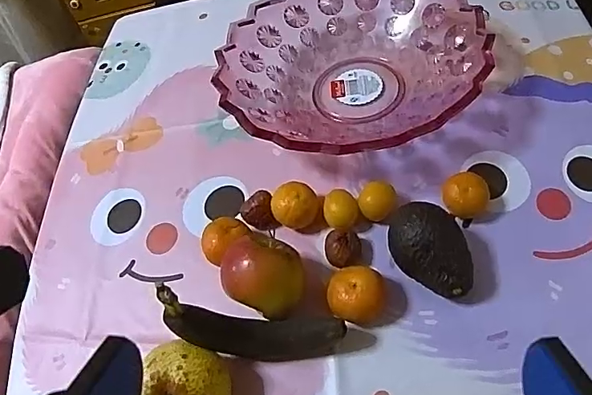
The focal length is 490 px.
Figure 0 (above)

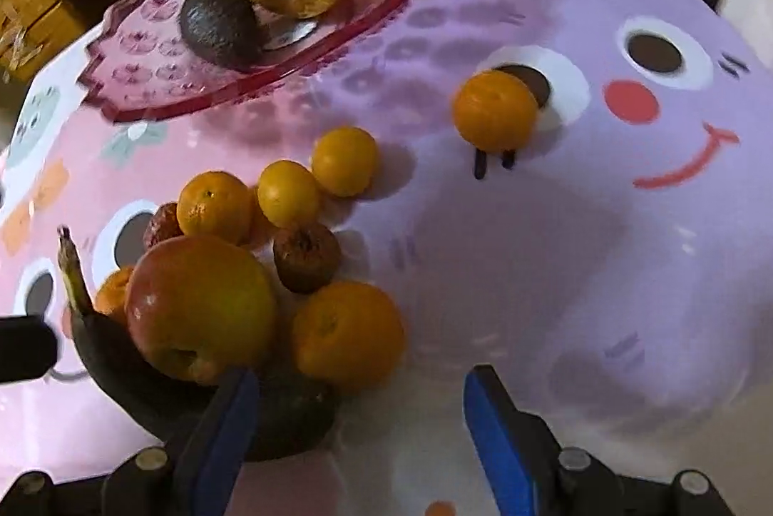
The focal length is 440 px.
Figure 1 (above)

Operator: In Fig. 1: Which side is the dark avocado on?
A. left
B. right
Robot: A.
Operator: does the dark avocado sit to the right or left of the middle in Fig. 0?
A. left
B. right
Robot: B.
